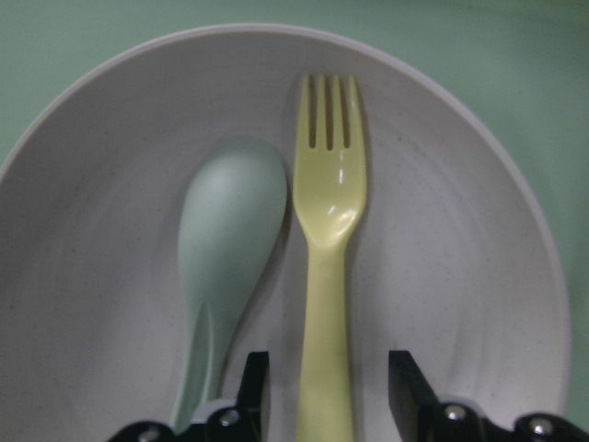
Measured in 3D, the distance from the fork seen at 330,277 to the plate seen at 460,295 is 45 mm.
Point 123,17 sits 165 mm from the camera.
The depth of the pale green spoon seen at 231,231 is 142 mm.
